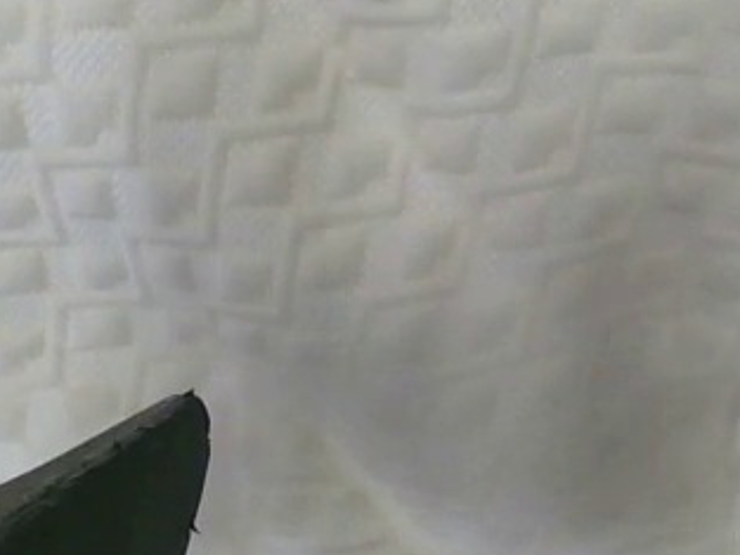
1. What is the depth value of the spot at pixel (x=641, y=227)? Roughly is fine. Spell it out.
One hundred thirty-five millimetres
2. what depth is the spot at pixel (x=570, y=183) at
Roughly is fine. Spell it out.
One hundred thirty-five millimetres
3. The spot at pixel (x=618, y=284): more than 300 millimetres from the lens or not? True or false?
False
4. The spot at pixel (x=570, y=183) from the spot at pixel (x=34, y=178), distance? Roughly is fine. Spell it out.
Seventy-nine millimetres
